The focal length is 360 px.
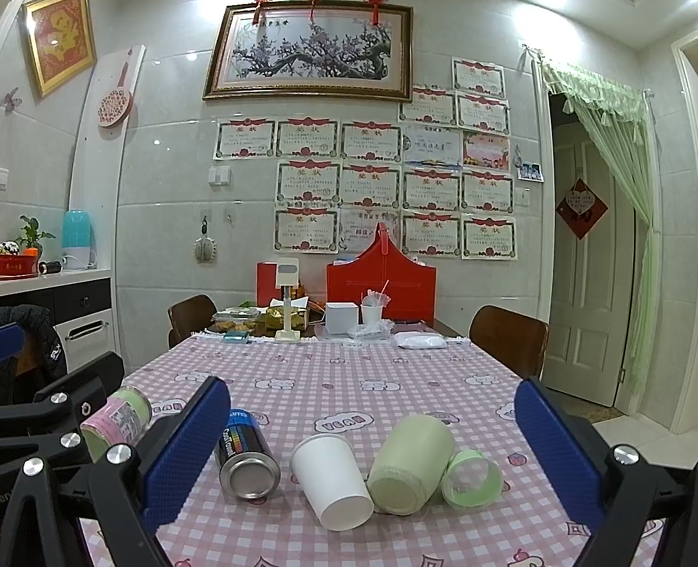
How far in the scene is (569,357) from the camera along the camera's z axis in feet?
7.108

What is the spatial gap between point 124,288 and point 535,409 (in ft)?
5.930

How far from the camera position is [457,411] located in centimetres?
55.6

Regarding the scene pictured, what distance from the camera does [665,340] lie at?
1519 mm

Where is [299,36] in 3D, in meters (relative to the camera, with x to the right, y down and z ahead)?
(-0.255, -1.171, 1.393)

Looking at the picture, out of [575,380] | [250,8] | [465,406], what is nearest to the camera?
[465,406]

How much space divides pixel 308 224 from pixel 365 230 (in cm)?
24.3

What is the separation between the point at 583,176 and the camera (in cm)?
199.4

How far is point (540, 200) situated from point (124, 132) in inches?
81.56

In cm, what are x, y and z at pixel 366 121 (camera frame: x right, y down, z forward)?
(6.9, -71.3, 146.2)

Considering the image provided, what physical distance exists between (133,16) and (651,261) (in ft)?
11.073

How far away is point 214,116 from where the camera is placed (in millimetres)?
1434

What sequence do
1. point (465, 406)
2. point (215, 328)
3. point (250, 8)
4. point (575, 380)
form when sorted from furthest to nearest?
point (575, 380) → point (250, 8) → point (215, 328) → point (465, 406)

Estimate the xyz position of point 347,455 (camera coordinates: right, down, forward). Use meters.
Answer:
(-0.004, 0.174, 0.333)

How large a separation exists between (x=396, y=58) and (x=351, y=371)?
1.417m

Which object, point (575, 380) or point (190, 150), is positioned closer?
point (190, 150)

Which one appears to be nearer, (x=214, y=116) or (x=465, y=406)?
(x=465, y=406)

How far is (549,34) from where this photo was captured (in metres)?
1.431

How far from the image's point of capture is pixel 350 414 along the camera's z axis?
1.823 feet

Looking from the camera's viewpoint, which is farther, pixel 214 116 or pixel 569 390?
pixel 569 390

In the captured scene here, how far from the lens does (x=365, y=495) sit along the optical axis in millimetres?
283

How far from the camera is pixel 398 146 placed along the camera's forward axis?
1.477 meters

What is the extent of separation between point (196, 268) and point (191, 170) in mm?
448
